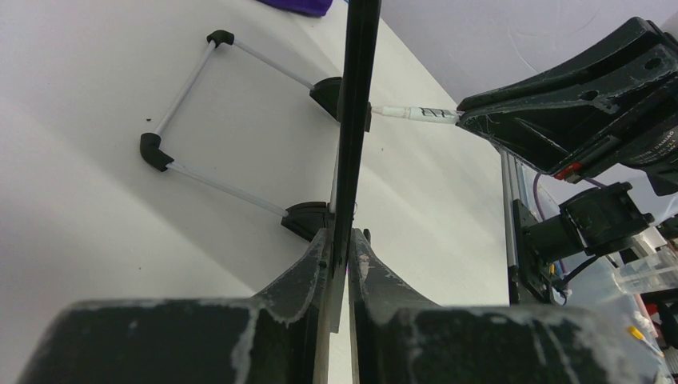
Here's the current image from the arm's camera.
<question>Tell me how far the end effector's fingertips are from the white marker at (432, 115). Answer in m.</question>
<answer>0.153</answer>
